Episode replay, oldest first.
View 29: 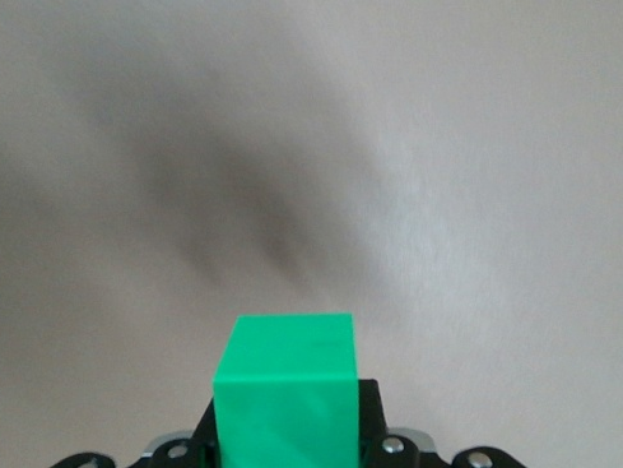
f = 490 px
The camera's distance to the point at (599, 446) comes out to 25.7 centimeters.
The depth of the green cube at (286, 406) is 12.1 centimeters.
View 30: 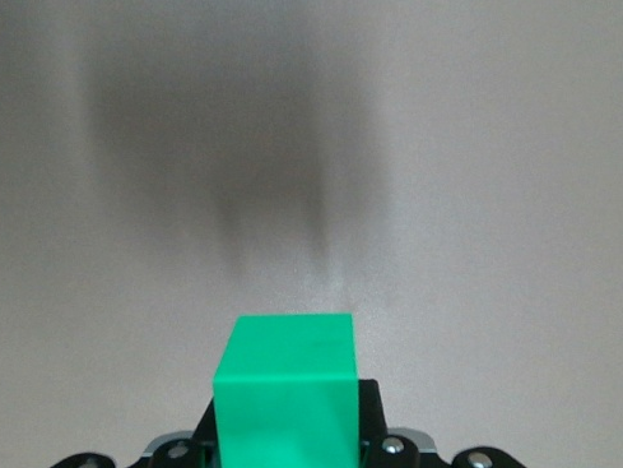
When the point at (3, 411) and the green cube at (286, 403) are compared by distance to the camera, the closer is the green cube at (286, 403).
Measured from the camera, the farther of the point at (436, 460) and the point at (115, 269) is the point at (115, 269).
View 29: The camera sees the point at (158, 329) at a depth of 25.8 centimeters.
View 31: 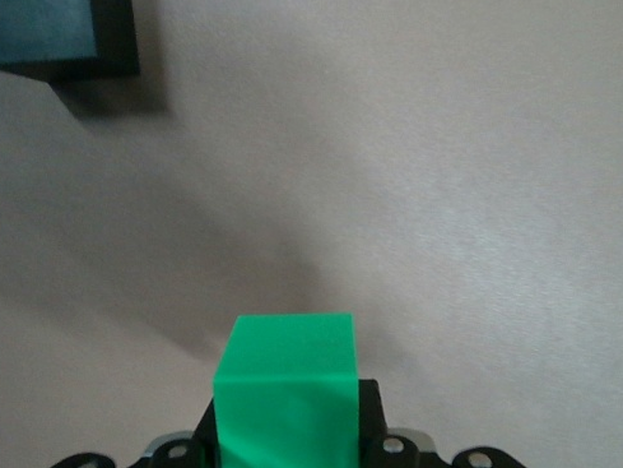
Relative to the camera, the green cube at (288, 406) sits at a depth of 12.1 centimeters.
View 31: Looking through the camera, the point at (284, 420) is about 12.2 centimeters away.
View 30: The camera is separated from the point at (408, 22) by 23.7 centimeters.
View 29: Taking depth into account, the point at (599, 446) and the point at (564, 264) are 10.2 centimeters apart.
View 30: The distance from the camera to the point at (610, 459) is 27.1 centimeters.
